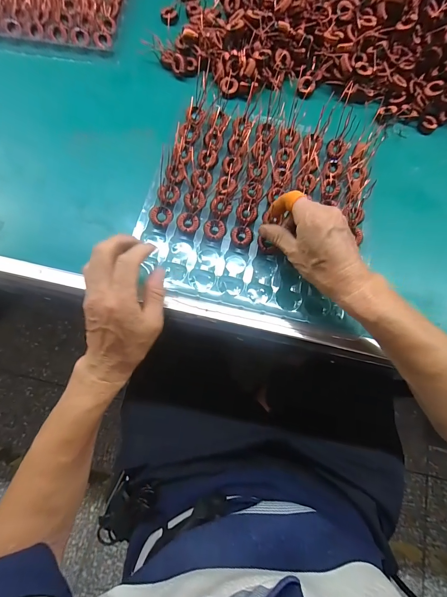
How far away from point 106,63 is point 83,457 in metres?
0.56

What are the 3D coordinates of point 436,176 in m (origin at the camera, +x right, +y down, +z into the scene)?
(0.313, -0.179, 0.432)

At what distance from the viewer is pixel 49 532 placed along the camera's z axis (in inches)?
11.33

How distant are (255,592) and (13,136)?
0.57m

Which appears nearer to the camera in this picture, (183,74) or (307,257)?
(307,257)

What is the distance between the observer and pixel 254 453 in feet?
1.44

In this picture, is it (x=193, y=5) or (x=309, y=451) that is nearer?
(x=309, y=451)

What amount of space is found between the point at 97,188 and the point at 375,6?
1.583 ft

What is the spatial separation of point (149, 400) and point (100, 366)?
0.54 m

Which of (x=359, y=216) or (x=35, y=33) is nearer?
(x=359, y=216)

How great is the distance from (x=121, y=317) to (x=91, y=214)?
18.1cm

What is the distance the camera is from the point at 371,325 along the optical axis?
29.1 cm

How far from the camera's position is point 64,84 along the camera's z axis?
1.493 feet

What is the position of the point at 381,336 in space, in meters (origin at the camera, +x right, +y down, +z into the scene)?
(0.155, 0.037, 0.289)

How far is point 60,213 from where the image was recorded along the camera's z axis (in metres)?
0.37

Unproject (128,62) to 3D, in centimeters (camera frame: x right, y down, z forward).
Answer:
(-14.9, -37.1, 46.2)

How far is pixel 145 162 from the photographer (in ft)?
1.32

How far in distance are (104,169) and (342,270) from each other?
0.33 meters

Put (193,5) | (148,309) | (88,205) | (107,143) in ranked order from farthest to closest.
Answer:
(193,5)
(107,143)
(88,205)
(148,309)

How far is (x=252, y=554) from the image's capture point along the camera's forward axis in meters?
0.28

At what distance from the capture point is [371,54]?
440 millimetres

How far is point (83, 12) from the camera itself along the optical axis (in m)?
0.46

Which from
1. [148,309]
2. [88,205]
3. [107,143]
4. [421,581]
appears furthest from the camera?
[421,581]
